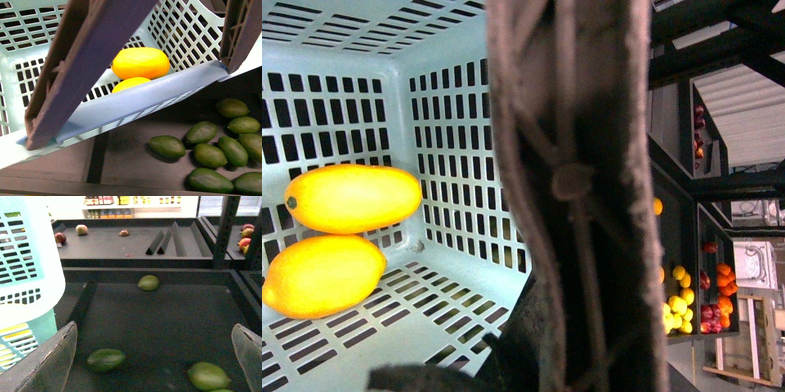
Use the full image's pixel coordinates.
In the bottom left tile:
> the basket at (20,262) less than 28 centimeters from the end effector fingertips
nope
